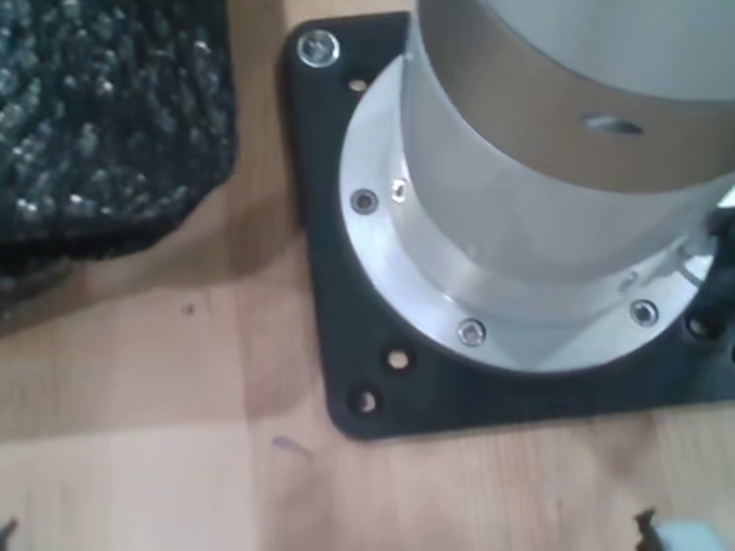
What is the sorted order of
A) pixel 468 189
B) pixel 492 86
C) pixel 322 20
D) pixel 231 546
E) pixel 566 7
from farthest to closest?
pixel 322 20 > pixel 231 546 > pixel 468 189 > pixel 492 86 > pixel 566 7

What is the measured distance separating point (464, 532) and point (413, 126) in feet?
0.419

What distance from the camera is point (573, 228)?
0.258 metres

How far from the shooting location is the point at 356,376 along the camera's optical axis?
0.334 meters

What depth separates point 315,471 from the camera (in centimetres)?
32.9

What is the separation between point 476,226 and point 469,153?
3.5 cm

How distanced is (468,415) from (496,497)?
0.026 m

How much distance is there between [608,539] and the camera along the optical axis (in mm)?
328

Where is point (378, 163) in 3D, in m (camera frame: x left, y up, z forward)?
(-0.004, 0.036, 0.342)

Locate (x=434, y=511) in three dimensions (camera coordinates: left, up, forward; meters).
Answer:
(-0.021, -0.072, 0.327)

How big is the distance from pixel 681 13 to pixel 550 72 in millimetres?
30

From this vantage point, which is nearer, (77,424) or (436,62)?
(436,62)

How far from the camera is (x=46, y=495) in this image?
0.322 meters

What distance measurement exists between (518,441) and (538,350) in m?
0.030

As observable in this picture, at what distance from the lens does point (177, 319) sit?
0.341m

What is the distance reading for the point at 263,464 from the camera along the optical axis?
1.078 ft

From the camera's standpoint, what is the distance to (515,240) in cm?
27.4

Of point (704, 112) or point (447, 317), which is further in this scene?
point (447, 317)

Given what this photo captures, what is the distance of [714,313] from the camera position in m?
0.348

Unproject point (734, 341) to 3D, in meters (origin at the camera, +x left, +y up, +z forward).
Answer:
(-0.117, -0.021, 0.345)

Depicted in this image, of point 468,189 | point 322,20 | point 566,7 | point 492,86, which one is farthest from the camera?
point 322,20

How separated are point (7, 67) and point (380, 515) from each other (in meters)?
0.168
